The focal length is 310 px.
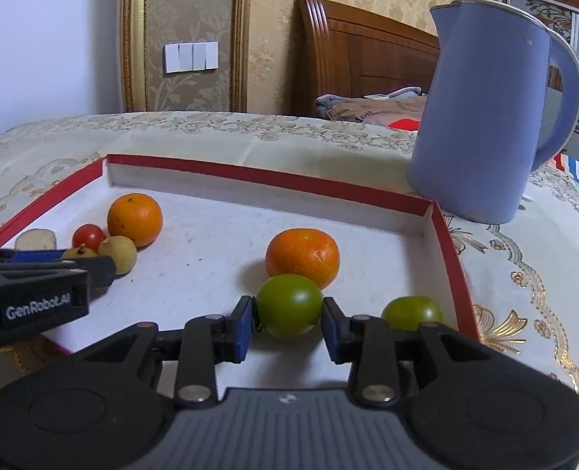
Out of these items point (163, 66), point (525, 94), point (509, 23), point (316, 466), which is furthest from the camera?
point (163, 66)

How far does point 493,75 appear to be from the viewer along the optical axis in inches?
8.99

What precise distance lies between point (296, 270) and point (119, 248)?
11.8 centimetres

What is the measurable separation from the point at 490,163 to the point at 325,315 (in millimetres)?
256

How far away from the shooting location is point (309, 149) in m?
0.410

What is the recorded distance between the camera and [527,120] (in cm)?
23.7

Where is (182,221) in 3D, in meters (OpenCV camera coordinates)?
(-0.089, -0.011, 0.250)

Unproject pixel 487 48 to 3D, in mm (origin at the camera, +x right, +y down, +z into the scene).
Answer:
(194, -181, 219)

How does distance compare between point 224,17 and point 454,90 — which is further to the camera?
point 224,17

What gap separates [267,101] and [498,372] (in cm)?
118.6

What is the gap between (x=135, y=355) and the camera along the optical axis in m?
0.069

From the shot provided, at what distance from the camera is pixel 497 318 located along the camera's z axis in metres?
0.181

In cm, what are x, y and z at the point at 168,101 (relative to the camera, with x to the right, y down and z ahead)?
(-37.3, -41.0, 85.1)

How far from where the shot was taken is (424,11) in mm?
1379

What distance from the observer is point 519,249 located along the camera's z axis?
0.827 feet

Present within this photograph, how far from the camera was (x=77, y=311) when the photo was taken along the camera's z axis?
10.8cm

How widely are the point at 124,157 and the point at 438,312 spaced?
301mm

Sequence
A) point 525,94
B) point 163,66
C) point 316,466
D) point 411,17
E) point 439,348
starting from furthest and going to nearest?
point 411,17, point 163,66, point 525,94, point 439,348, point 316,466

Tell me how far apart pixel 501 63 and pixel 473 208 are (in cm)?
15.6

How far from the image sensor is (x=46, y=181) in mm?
307

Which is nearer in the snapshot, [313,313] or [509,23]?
[313,313]

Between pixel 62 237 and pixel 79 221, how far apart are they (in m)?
0.026

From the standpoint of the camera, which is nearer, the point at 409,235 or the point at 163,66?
the point at 409,235
